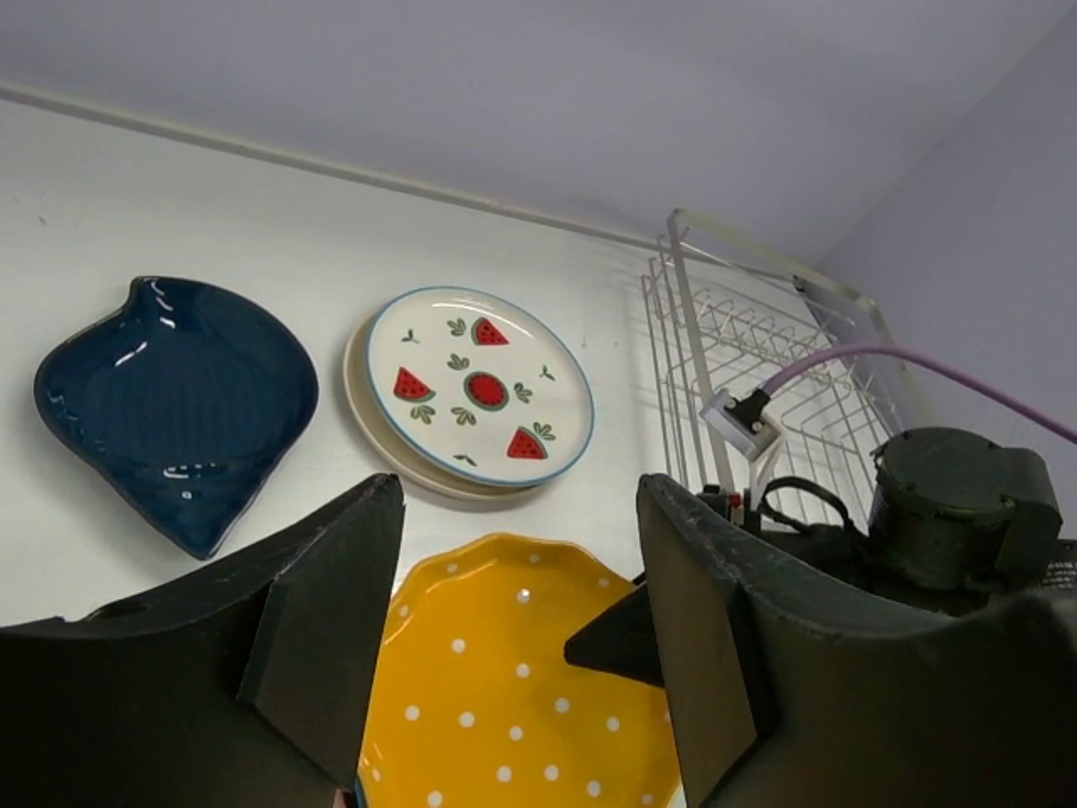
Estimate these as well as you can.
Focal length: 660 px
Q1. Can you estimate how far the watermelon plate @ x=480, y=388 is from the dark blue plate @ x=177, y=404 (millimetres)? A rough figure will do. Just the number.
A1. 228

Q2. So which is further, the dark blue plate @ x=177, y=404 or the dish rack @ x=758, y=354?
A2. dish rack

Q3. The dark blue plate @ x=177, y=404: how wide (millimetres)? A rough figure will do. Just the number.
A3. 148

